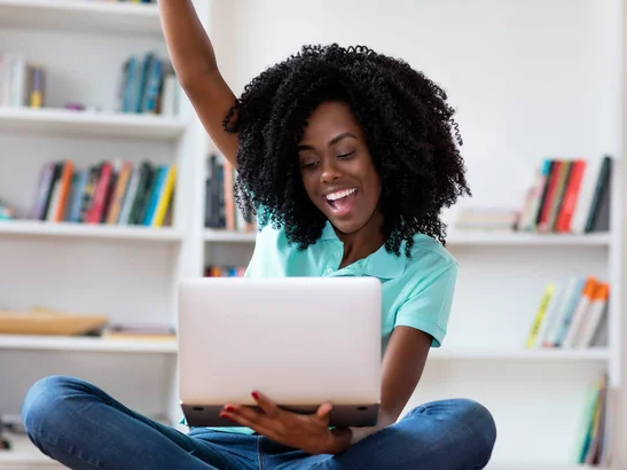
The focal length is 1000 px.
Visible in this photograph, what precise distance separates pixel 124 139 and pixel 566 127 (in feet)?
4.94

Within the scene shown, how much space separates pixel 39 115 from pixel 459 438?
1.98m

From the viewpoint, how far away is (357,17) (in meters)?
3.37

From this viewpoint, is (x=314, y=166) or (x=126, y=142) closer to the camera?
(x=314, y=166)

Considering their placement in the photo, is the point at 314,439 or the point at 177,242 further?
the point at 177,242

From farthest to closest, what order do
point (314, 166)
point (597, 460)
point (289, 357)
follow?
point (597, 460) → point (314, 166) → point (289, 357)

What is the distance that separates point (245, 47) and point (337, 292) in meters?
2.10

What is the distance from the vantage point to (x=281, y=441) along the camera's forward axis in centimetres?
139

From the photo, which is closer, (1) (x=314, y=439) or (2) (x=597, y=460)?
(1) (x=314, y=439)

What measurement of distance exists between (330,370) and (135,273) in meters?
2.10

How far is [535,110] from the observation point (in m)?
3.40

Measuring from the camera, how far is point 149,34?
11.0 feet

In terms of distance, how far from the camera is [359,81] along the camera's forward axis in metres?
1.73

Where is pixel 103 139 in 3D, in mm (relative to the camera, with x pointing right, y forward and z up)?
(-706, 3358, 322)

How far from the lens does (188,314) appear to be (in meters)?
1.36

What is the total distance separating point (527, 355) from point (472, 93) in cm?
91

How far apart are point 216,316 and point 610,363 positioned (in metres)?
2.13

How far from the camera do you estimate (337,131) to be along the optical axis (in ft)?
5.65

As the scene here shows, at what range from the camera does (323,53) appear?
5.93 ft

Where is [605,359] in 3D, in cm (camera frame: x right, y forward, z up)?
(95, 323, -40)

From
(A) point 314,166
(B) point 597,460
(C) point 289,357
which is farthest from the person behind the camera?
(B) point 597,460

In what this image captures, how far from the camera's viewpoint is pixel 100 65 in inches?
132

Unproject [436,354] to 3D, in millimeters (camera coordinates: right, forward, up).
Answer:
(389, 3163, -380)
